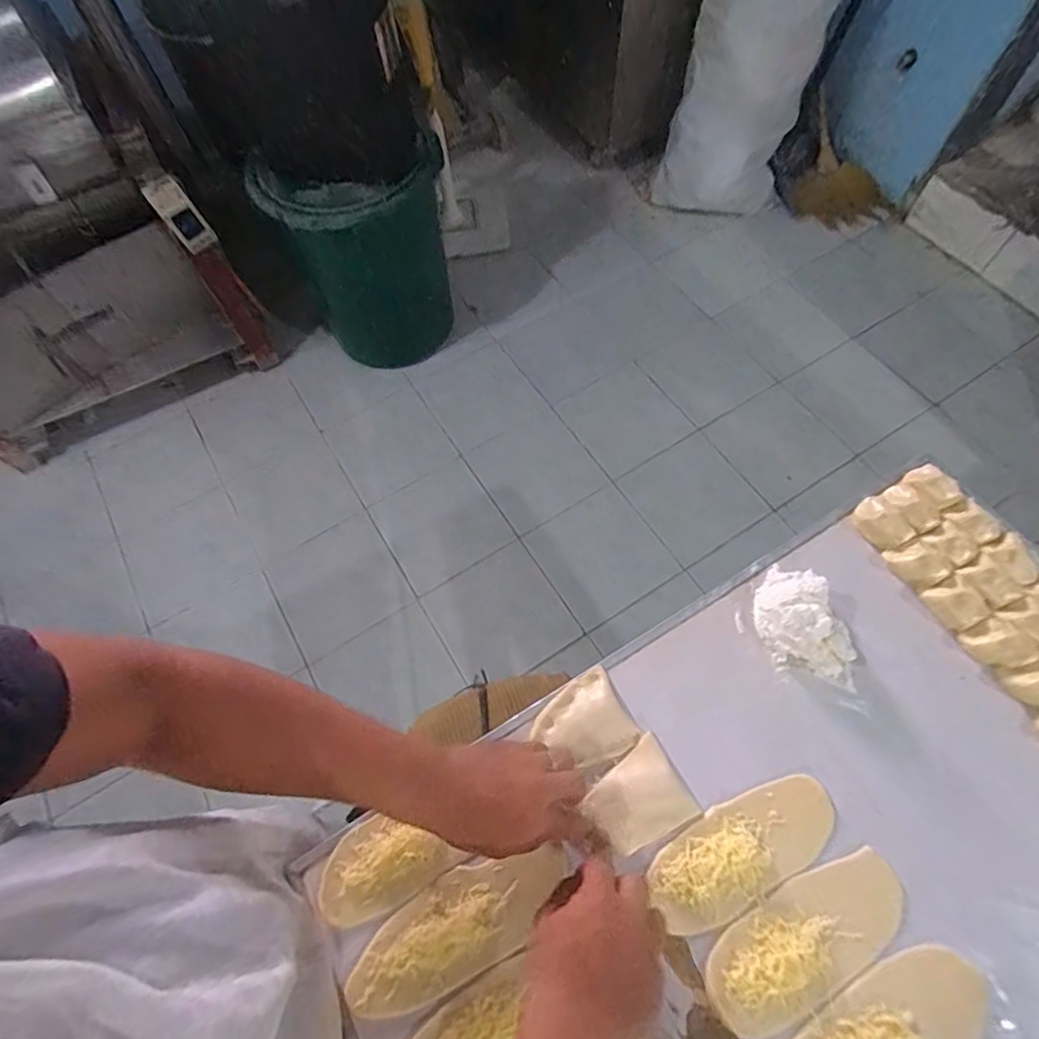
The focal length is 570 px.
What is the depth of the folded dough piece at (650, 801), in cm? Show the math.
Opposite edges: (598, 827), (676, 770)
Real size ≈ 8.5 cm
Apparent size = √((676 − 598)² + (827 − 770)²) = 97 px
Depth = focal length × real size ÷ apparent size = 570 × 8.5 ÷ 97 = 49.9 cm
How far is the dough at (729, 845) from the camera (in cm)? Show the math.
Opposite edges: (658, 910), (826, 790)
Real size ≈ 17.6 cm
Apparent size = √((826 − 658)² + (910 − 790)²) = 206 px
Depth = focal length × real size ÷ apparent size = 570 × 17.6 ÷ 206 = 48.7 cm
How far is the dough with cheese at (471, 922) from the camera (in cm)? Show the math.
Opposite edges: (345, 1000), (567, 855)
Real size ≈ 22.0 cm
Apparent size = √((567 − 345)² + (1000 − 855)²) = 265 px
Depth = focal length × real size ÷ apparent size = 570 × 22.0 ÷ 265 = 47.3 cm
